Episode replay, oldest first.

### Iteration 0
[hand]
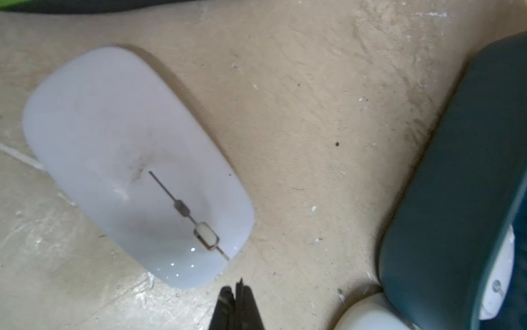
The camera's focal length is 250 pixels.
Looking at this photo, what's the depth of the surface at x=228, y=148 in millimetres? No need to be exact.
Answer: It's 136 millimeters away.

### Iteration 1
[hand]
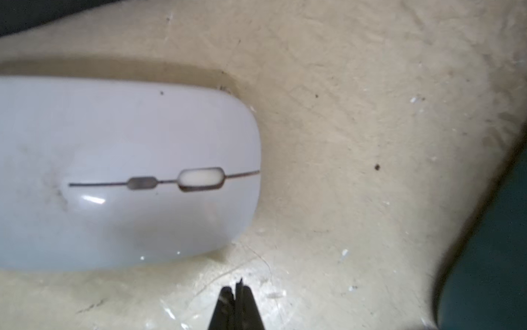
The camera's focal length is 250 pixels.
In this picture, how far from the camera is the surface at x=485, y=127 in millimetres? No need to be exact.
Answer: It's about 142 millimeters away.
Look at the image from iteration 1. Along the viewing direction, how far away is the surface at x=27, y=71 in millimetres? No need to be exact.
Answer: 77 millimeters or so.
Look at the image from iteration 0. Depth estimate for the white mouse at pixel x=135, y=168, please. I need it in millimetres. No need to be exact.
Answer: Close to 95 millimeters.
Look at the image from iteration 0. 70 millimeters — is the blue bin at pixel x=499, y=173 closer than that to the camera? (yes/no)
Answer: no
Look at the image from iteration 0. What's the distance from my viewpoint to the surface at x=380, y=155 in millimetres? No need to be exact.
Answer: It's 186 millimeters away.
